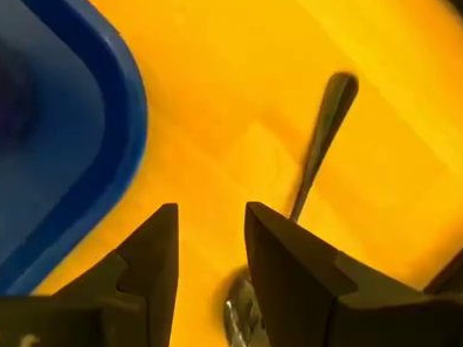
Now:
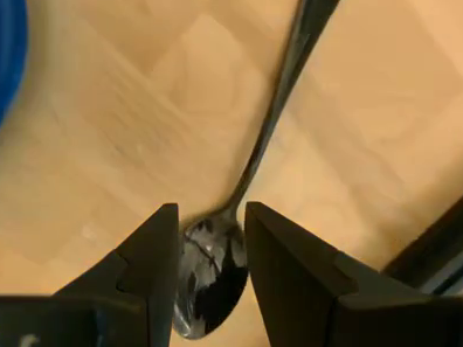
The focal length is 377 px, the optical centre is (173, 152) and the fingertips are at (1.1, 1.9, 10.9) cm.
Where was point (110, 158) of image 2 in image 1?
[191, 221]
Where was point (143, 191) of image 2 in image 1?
[213, 247]
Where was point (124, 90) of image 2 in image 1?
[202, 174]
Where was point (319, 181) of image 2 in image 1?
[341, 238]
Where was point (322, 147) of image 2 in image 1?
[341, 214]
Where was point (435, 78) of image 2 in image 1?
[423, 164]
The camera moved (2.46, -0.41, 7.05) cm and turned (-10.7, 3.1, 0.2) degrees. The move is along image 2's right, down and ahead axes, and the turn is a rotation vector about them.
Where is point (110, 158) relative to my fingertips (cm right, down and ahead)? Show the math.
In image 1: (191, 221)
Lens distortion: small
Without the rotation = (191, 221) rotated by (10.7, -3.1, -0.2) degrees = (171, 150)
Disparity in x = 171 − 110 = 61 px
Pixels from centre = 171 − 173 = -2 px
Depth = (focal length × move right − pixels from centre × move ahead) / disparity = (377 × 2.46 − (-2) × 7.05) / 61 = (927.42 − (-14.1)) / 61 = 941.52 / 61 = 15.4 cm
Right of the camera = (x − centre x) × depth / focal length = (110 − 173) × 15.4 / 377 = -2.6 cm
Down from the camera = (y − centre y) × depth / focal length = (158 − 152) × 15.4 / 377 = 0.2 cm
Offset = (right, down, depth) − fingertips = (-2.6, 0.2, 15.4) − (1.1, 1.9, 10.9) = (-3.7, -1.7, 4.5) cm
Would the fingertips close on that exact spot? no
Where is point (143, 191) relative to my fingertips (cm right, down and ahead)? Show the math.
In image 1: (213, 247)
Lens distortion: small
Without the rotation = (213, 247) rotated by (10.7, -3.1, -0.2) degrees = (192, 174)
Disparity in x = 192 − 143 = 49 px
Pixels from centre = 192 − 173 = 19 px
Depth = (focal length × move right − pixels from centre × move ahead) / disparity = (377 × 2.46 − 19 × 7.05) / 49 = (927.42 − 133.95) / 49 = 793.47 / 49 = 16.2 cm
Right of the camera = (x − centre x) × depth / focal length = (143 − 173) × 16.2 / 377 = -1.3 cm
Down from the camera = (y − centre y) × depth / focal length = (191 − 152) × 16.2 / 377 = 1.7 cm
Offset = (right, down, depth) − fingertips = (-1.3, 1.7, 16.2) − (1.1, 1.9, 10.9) = (-2.4, -0.2, 5.3) cm
Would the fingertips close on that exact spot? no
